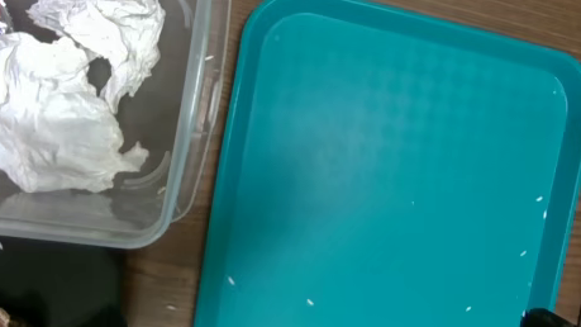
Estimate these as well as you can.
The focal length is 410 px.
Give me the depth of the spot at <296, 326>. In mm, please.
around 328 millimetres
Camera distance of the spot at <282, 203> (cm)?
around 32.2 centimetres
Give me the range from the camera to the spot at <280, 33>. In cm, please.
around 31.6 centimetres
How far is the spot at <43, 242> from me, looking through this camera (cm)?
around 30.3 centimetres
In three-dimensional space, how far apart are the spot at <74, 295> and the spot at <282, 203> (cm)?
around 16.5 centimetres
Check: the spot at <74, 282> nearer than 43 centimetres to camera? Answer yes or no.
yes
